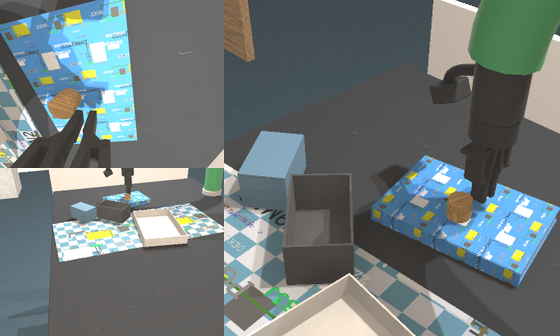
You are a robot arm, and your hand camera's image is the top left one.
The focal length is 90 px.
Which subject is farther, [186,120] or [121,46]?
[186,120]

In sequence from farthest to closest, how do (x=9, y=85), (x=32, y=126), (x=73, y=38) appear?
(x=32, y=126) > (x=9, y=85) > (x=73, y=38)

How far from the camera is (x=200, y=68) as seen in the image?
0.393ft

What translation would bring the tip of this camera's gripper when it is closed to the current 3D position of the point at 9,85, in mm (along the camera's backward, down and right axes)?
(-34, -36, -133)

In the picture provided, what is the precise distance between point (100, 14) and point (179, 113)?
0.593 ft

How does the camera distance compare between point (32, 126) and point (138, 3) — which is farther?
point (32, 126)

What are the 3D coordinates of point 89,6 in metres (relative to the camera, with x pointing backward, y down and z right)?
(-0.082, -0.071, -0.021)

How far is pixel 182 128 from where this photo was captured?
166 mm

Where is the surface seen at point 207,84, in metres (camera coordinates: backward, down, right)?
(-0.129, 0.001, 0.136)

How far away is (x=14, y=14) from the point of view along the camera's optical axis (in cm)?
10.6

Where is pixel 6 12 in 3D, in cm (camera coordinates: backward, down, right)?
(-10.6, -8.3, -12.3)

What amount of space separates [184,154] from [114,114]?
0.653ft

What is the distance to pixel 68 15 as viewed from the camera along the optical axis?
86 mm

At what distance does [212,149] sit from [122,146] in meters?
0.184

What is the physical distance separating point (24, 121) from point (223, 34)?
0.333 meters

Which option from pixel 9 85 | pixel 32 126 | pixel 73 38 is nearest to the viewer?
pixel 73 38

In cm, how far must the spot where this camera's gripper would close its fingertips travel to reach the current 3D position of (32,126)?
15.3

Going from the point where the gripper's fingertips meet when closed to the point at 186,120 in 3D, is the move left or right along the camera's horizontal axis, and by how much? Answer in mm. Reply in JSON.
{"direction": "right", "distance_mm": 160}

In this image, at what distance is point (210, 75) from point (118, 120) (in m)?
0.141

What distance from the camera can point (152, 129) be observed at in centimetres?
17.1

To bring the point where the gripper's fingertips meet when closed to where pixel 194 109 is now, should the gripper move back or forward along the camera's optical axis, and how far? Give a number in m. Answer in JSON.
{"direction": "forward", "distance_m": 0.036}

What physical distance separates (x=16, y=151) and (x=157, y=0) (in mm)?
400

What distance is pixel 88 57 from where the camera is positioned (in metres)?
0.101

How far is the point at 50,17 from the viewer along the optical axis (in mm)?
88

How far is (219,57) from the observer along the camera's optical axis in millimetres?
113

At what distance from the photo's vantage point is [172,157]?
0.204 metres
